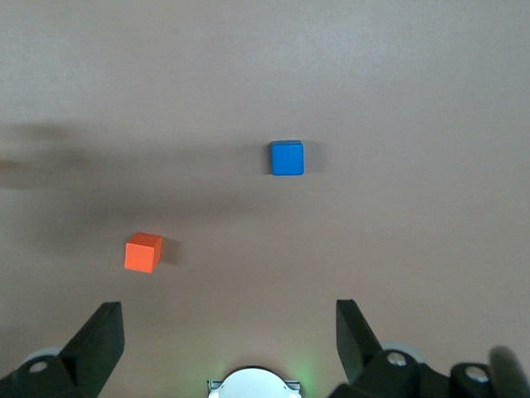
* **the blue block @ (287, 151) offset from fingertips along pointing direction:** 41.5 cm
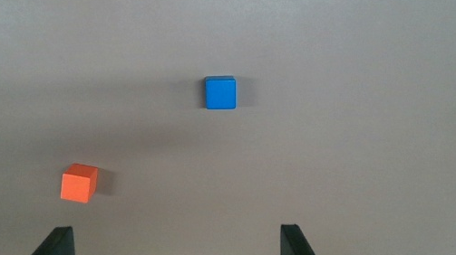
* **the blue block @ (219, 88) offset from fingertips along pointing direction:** 42.1 cm
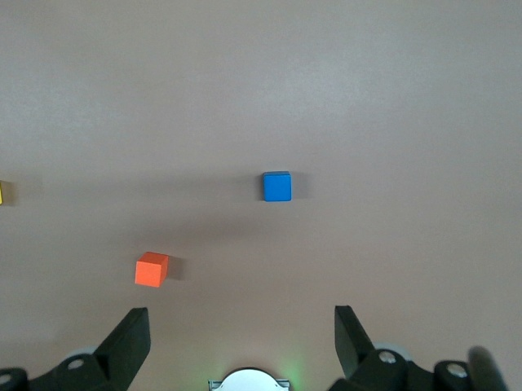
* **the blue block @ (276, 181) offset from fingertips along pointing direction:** 42.2 cm
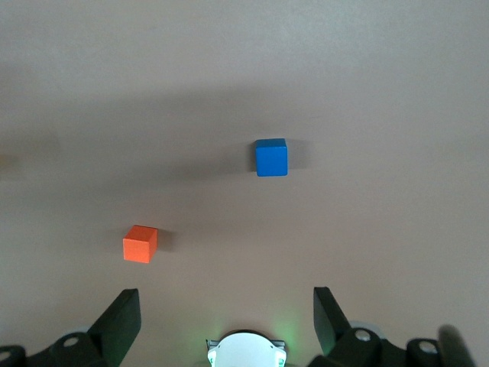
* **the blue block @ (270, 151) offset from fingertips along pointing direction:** 31.2 cm
